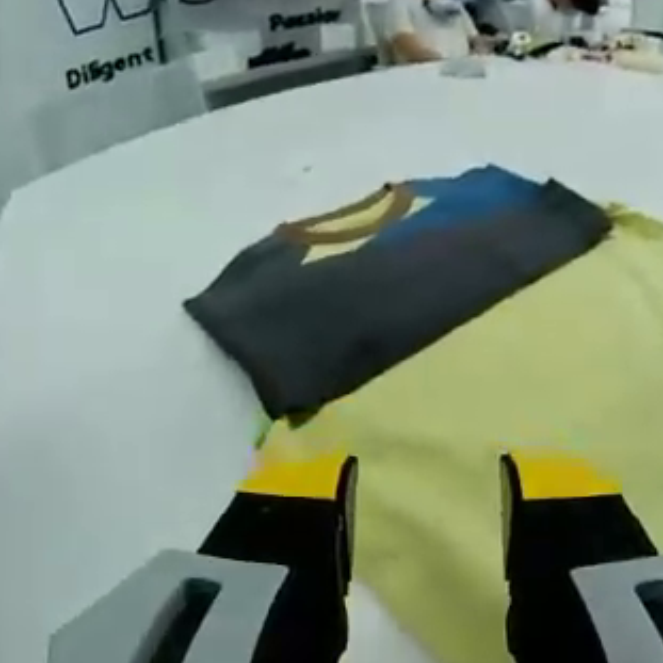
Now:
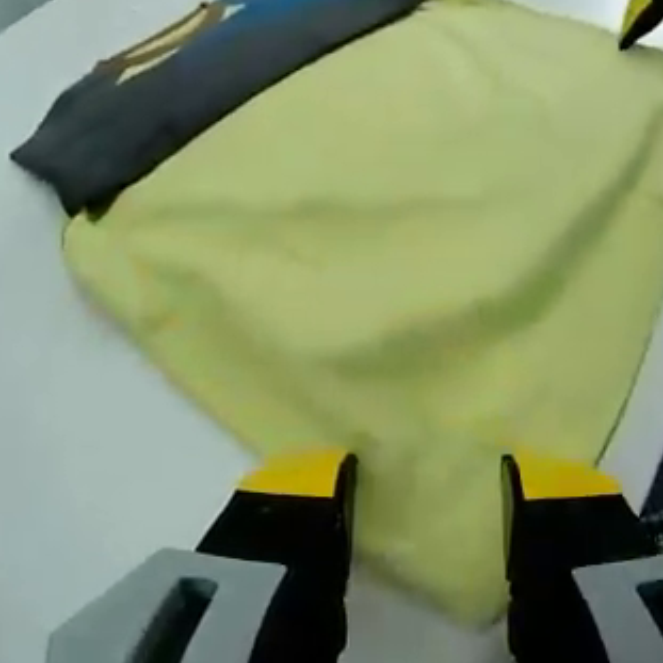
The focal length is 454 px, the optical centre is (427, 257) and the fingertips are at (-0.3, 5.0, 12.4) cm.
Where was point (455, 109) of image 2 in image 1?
[640, 363]
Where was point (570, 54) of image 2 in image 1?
out of view
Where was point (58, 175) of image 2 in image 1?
[250, 360]
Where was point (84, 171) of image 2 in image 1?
[281, 368]
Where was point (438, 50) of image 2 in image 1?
[625, 294]
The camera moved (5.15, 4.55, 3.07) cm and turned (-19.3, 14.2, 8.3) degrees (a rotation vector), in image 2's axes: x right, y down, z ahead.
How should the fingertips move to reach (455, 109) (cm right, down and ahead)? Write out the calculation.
Match in image 1: (640, 363)
Lens distortion: too large to triangulate
Depth ≈ 22.9 cm
Right of the camera ≈ 1.4 cm
Down from the camera ≈ -7.7 cm
From the fingertips = (right, down, depth) − fingertips = (1.4, -7.7, 22.9) − (-0.3, 5.0, 12.4) = (1.7, -12.7, 10.5) cm
Would the fingertips close on that exact spot? no
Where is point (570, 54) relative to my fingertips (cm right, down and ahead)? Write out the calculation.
Match in image 1: out of view, so can't triangulate
Depth ≈ 27.8 cm
Right of the camera ≈ 9.8 cm
Down from the camera ≈ -13.9 cm
From the fingertips = (right, down, depth) − fingertips = (9.8, -13.9, 27.8) − (-0.3, 5.0, 12.4) = (10.1, -18.9, 15.4) cm
Would the fingertips close on that exact spot? no
